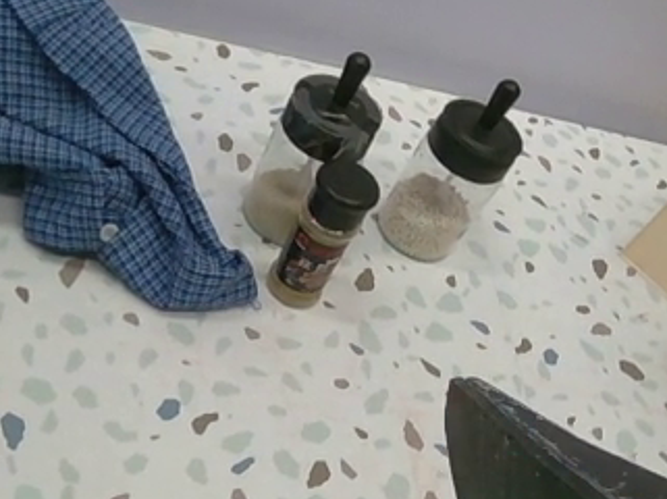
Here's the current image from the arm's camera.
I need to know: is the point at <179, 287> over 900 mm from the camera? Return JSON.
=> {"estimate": false}
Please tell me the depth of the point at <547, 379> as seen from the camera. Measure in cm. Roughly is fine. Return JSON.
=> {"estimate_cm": 60}
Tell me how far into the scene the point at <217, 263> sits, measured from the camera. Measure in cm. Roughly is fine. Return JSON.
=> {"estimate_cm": 51}
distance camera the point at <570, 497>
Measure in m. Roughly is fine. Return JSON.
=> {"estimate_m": 0.10}
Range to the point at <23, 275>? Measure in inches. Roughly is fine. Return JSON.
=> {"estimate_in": 19}
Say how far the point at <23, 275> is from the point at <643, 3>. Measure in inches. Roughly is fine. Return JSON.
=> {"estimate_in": 24}
